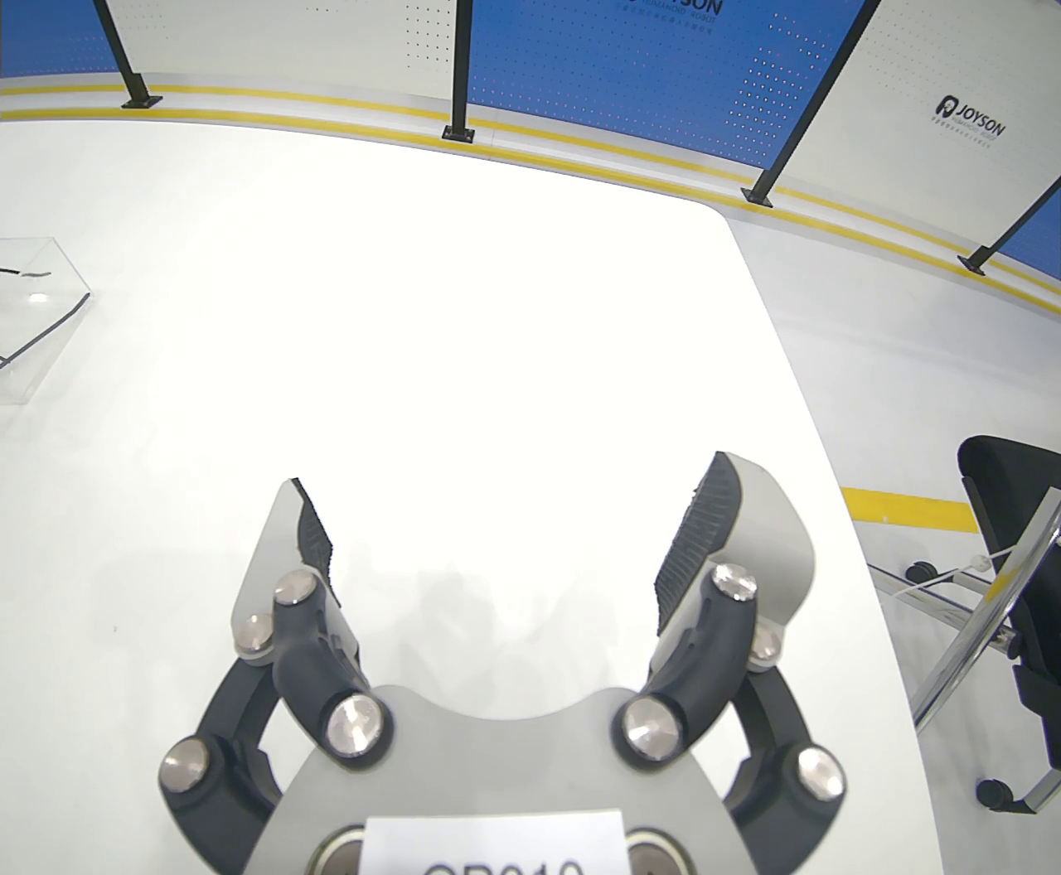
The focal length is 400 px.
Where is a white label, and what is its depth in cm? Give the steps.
Location: (580, 843)
Opposite edges: (364, 842), (624, 842)
Span in pixels = 624 - 364 = 260 px
Real span ≈ 3.2 cm
Depth = focal length * real span / span in pixels = 400 * 3.2 / 260 = 4.9 cm
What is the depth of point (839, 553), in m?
0.227
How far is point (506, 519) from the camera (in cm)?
21.2
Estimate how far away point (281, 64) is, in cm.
162.4
